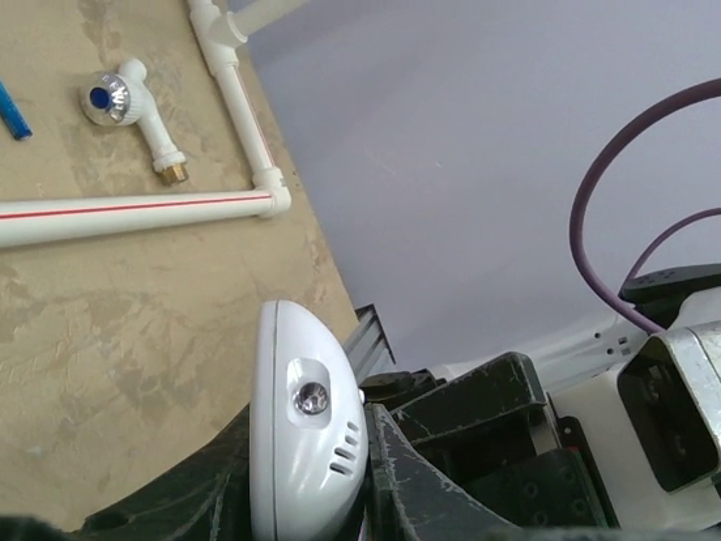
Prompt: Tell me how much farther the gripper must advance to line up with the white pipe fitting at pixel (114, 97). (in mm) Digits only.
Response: 312

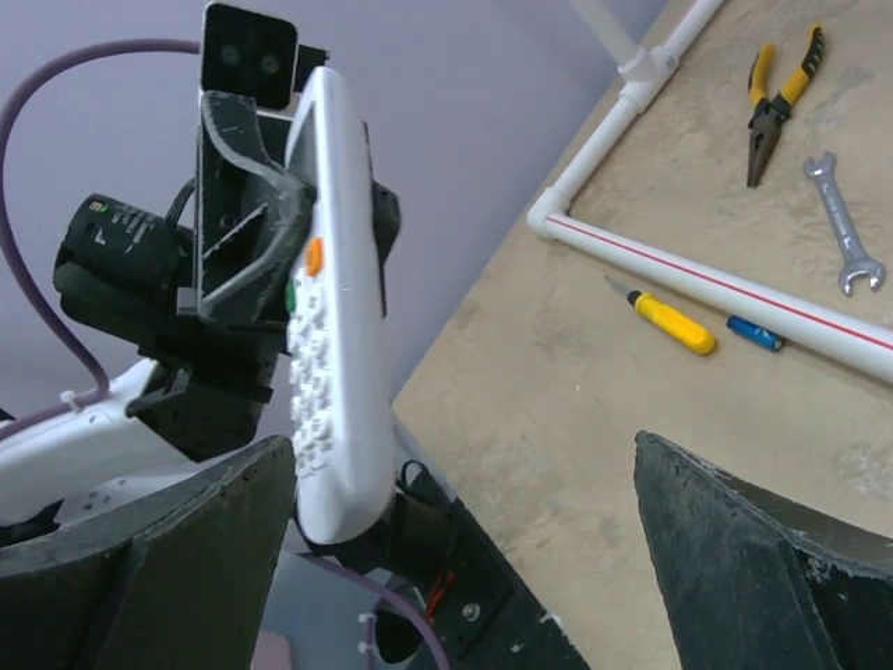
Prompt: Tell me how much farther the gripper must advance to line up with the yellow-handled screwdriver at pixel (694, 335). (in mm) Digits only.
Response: 213

